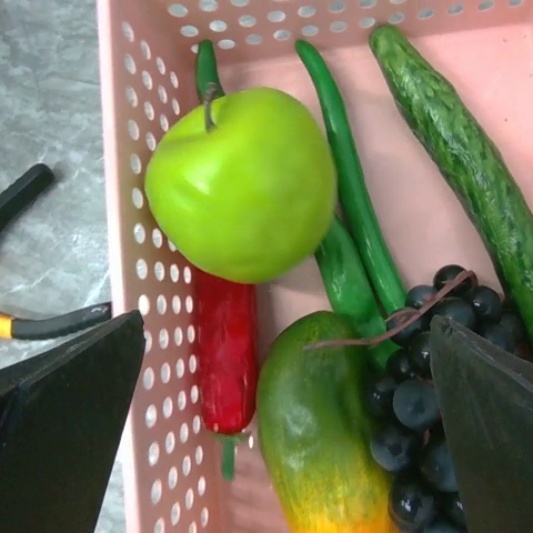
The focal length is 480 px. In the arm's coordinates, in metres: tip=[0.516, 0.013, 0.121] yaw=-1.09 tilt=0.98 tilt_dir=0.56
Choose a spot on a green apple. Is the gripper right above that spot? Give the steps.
Green apple: at (242, 174)
Going straight down, the gripper lands at: (306, 322)
Offset right in the picture ≈ -0.017 m
Offset up in the picture ≈ 0.053 m
Picture right, in the arm's axes = (cos(yaw), sin(yaw)) = (cos(-1.09), sin(-1.09)) = (0.462, -0.887)
Picture up, in the arm's axes = (-sin(yaw), cos(yaw)) = (0.887, 0.462)
Move = offset right · picture right + offset up · picture up = -0.017 · (0.462, -0.887) + 0.053 · (0.887, 0.462) = (0.039, 0.040) m
Target = tip + move = (0.516, 0.013) + (0.039, 0.040) = (0.555, 0.053) m
Distance to move = √(0.039² + 0.040²) = 0.056 m
Lined up (within 0.02 m)? 0.056 ≥ 0.02, so no
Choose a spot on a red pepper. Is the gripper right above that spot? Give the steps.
Red pepper: at (225, 299)
Going straight down, the gripper lands at: (306, 322)
Offset right in the picture ≈ -0.043 m
Offset up in the picture ≈ 0.011 m
Picture right, in the arm's axes = (cos(yaw), sin(yaw)) = (cos(-1.09), sin(-1.09)) = (0.462, -0.887)
Picture up, in the arm's axes = (-sin(yaw), cos(yaw)) = (0.887, 0.462)
Move = offset right · picture right + offset up · picture up = -0.043 · (0.462, -0.887) + 0.011 · (0.887, 0.462) = (-0.010, 0.043) m
Target = tip + move = (0.516, 0.013) + (-0.010, 0.043) = (0.506, 0.056) m
Distance to move = √((-0.010)² + 0.043²) = 0.044 m
Lined up (within 0.02 m)? 0.044 ≥ 0.02, so no
